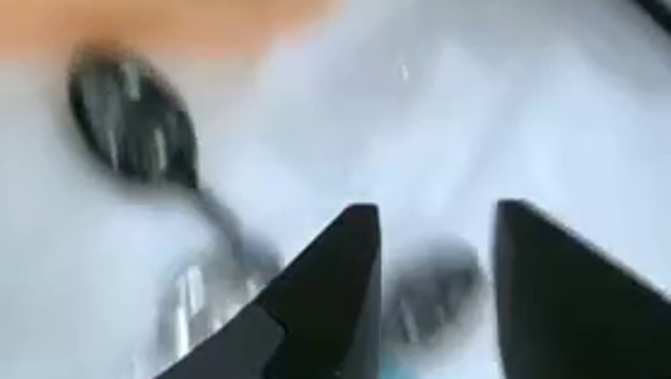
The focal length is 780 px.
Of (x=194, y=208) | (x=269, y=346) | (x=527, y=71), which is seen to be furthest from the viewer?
(x=527, y=71)

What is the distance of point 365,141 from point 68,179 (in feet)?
0.422

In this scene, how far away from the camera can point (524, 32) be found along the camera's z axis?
40.3cm

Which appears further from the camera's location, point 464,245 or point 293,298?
point 464,245

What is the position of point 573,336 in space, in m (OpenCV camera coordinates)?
(0.023, 0.014, 0.076)

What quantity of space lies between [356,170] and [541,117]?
4.27 inches

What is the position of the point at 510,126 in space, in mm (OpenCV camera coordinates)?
(87, -32, 387)

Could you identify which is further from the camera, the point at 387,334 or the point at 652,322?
the point at 387,334

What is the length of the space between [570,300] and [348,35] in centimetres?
30.1

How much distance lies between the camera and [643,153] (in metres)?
0.414

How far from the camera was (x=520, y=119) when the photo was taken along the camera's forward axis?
389 millimetres

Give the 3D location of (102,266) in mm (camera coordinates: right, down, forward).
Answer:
(-89, 29, 307)

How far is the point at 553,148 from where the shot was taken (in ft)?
1.292

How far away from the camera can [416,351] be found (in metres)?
0.344

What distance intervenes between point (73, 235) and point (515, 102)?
0.218 meters

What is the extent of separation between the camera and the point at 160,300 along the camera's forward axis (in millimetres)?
312

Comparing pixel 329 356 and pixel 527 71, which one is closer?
pixel 329 356

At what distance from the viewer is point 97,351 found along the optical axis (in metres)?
0.300

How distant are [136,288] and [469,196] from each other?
0.156 meters

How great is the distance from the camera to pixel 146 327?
0.308 metres

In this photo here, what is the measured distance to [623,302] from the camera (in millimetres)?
75

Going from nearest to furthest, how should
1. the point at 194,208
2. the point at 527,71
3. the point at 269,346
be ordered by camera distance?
1. the point at 269,346
2. the point at 194,208
3. the point at 527,71

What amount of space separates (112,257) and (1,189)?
1.92 inches
